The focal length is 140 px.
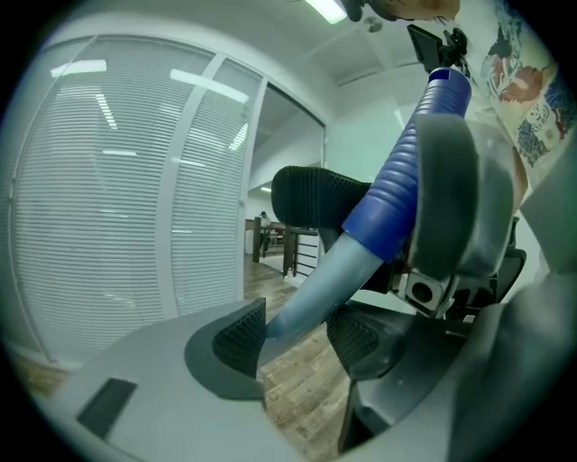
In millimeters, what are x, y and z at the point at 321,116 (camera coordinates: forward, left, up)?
(1384, -371, 1417)

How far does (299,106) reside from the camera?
3.929 ft

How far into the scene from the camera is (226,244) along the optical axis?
84.1cm

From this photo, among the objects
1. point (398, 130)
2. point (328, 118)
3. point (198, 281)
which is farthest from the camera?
point (328, 118)

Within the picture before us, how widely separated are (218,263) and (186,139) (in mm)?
797

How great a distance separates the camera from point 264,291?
2.097 meters

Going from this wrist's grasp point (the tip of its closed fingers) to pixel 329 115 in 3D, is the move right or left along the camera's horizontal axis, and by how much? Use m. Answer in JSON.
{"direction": "right", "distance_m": 0.490}

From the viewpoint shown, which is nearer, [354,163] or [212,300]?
[212,300]

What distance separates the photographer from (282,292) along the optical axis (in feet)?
6.901

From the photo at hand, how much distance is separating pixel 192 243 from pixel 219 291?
14.41 inches

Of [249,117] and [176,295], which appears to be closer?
[176,295]

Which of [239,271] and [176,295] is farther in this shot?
[239,271]

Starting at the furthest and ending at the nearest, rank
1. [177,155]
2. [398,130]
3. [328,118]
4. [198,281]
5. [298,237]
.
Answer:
[298,237] > [328,118] > [398,130] > [198,281] > [177,155]

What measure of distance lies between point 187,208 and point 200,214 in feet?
0.279

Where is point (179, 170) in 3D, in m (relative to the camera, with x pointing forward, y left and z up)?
(0.613, 0.638, 0.341)

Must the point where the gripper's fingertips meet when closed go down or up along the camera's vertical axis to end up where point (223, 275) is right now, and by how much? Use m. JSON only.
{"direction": "down", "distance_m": 0.248}

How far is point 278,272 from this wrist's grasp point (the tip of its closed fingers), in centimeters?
312.1

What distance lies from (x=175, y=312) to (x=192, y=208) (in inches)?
25.55

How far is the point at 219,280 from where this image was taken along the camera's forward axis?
81.2 centimetres

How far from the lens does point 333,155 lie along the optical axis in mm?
1424

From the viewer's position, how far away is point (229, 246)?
0.853 m

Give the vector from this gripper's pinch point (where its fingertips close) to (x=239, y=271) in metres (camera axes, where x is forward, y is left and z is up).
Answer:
(0.793, 0.375, -0.233)

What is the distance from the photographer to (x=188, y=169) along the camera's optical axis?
2.119 ft

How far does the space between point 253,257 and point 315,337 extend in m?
3.010

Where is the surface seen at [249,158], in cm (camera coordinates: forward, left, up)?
(88.7, 30.3, 51.9)

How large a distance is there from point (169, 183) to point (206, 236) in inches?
14.82

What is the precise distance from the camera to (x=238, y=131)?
0.813 m
